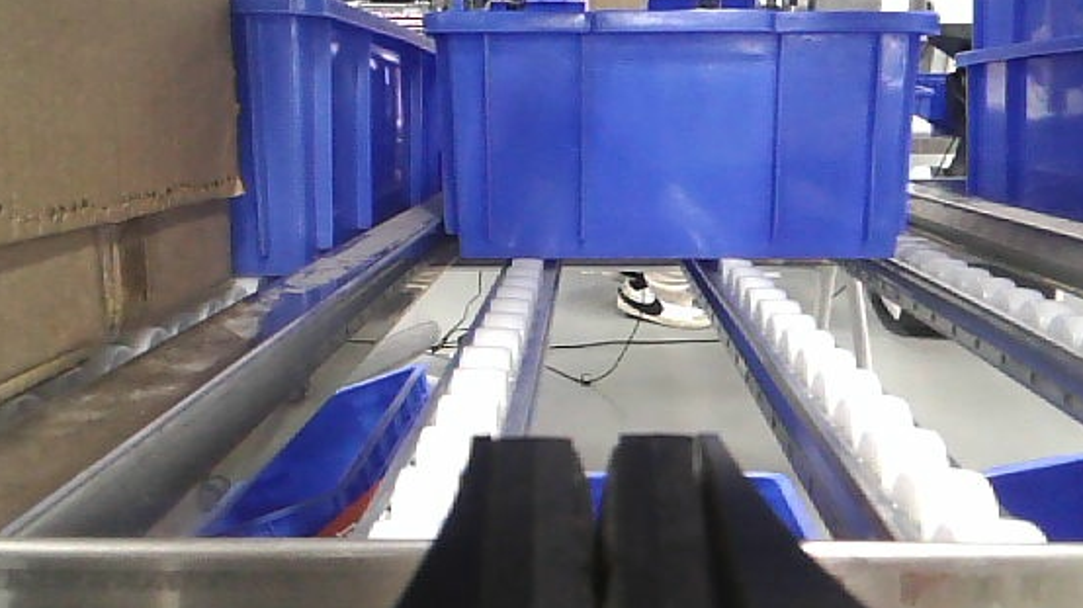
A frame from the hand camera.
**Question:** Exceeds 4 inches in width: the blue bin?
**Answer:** yes

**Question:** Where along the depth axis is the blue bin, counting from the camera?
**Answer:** roughly 26.4 inches

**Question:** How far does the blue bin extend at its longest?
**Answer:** roughly 12.9 inches

